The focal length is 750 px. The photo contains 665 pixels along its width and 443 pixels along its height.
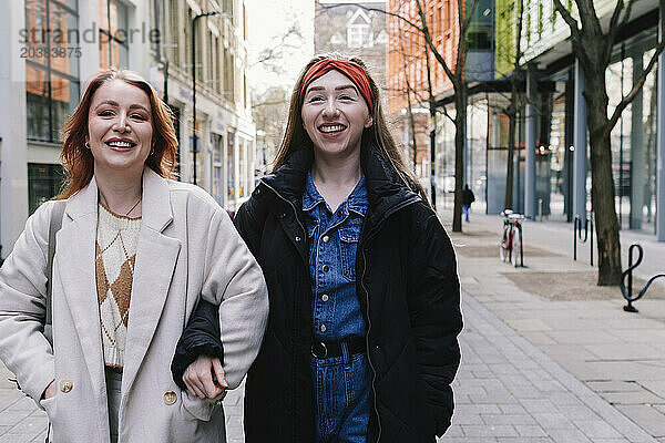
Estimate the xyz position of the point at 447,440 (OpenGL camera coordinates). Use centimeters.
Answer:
(77, -146, -498)

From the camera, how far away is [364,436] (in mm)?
2564

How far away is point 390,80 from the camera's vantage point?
6869 centimetres

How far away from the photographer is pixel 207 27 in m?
35.3

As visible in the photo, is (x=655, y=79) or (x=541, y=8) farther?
(x=541, y=8)

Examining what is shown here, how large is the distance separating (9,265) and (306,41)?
2677 centimetres

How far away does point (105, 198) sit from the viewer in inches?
99.4

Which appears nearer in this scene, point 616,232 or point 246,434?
point 246,434

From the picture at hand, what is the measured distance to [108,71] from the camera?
8.30 feet

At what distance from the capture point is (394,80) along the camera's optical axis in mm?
66562

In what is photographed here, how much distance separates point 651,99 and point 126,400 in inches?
1016

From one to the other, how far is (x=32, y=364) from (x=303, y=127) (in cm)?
127

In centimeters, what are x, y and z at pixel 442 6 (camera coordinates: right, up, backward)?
(614, 1200, -4153)

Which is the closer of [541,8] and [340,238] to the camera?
[340,238]

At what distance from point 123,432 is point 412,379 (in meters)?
0.94

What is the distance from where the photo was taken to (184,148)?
28.0m

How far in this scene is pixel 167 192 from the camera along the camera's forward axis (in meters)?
2.49

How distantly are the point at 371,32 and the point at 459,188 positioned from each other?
13.3 m

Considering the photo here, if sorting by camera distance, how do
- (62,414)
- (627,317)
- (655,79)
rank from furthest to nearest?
(655,79), (627,317), (62,414)

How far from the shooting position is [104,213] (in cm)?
249

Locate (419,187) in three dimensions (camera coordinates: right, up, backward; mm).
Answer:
(334, 130, -2863)

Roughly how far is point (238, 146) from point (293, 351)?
153 ft

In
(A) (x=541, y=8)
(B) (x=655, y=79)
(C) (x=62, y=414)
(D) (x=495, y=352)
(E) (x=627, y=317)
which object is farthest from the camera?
(A) (x=541, y=8)
